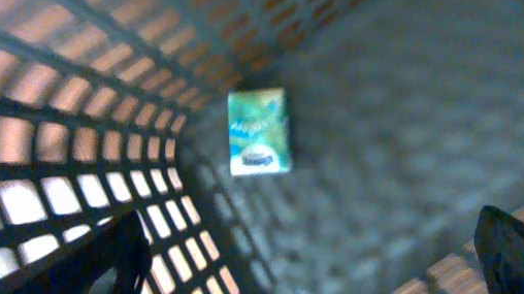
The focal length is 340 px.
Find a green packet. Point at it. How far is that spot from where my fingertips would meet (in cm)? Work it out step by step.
Where the fingertips would meet: pixel (309, 227), depth ≈ 9.5 cm
Green packet: pixel (260, 148), depth ≈ 29.8 cm
Forward = object depth - fingertip depth = 29.8 - 9.5 = 20.3 cm
Right of the fingertips ≈ -4.6 cm
Down from the fingertips ≈ 0.1 cm
Distance = sqrt(forward^2 + right^2 + down^2) = sqrt(20.3^2 + (-4.6)^2 + 0.1^2) = 20.8 cm
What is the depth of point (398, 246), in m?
0.293
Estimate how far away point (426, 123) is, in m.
0.310
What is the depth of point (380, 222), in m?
0.298
